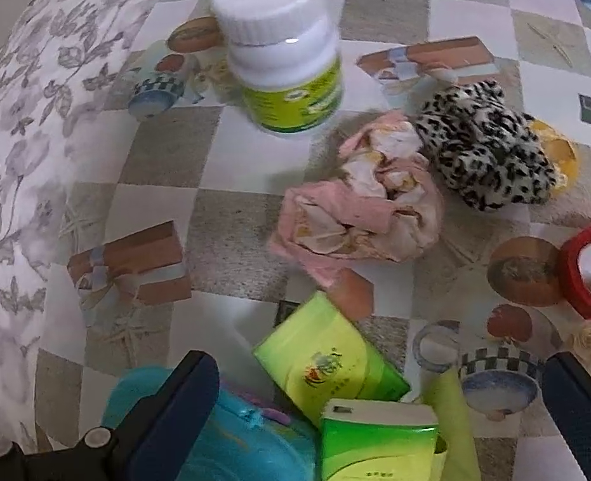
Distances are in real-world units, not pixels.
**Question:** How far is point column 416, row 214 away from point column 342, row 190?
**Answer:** 3.9 cm.

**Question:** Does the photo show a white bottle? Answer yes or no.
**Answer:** Yes.

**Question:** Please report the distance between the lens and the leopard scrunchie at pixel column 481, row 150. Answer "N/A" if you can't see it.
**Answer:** 17.5 cm.

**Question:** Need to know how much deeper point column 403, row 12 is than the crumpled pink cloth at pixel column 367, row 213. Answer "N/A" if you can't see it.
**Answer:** 6.2 cm.

